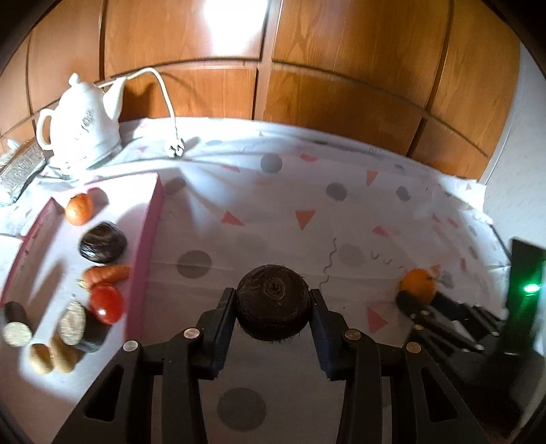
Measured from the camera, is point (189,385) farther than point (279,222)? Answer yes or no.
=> No
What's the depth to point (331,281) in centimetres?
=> 18.0
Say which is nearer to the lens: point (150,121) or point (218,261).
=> point (218,261)
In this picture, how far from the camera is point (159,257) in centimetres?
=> 16.5
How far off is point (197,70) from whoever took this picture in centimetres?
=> 29.3
